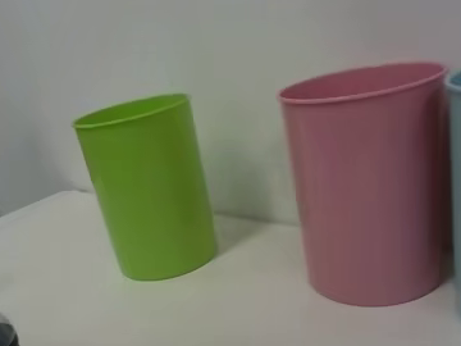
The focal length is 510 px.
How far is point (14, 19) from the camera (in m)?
1.077
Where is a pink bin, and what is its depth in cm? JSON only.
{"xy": [366, 167], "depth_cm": 46.8}
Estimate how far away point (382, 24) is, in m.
0.551
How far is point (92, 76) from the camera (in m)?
0.967
